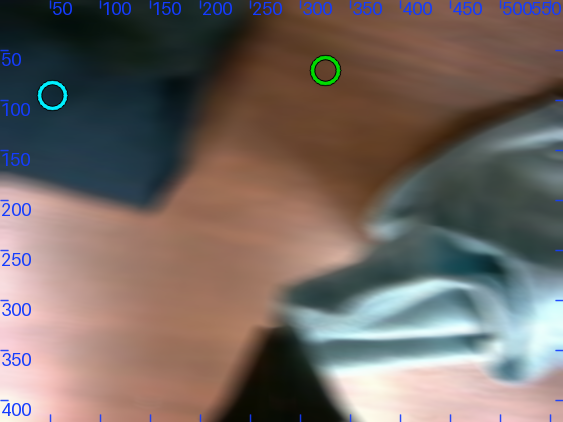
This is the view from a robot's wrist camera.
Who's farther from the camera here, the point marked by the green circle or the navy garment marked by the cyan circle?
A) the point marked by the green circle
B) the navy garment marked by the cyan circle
A
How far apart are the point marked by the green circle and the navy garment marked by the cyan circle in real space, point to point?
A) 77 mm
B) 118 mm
B
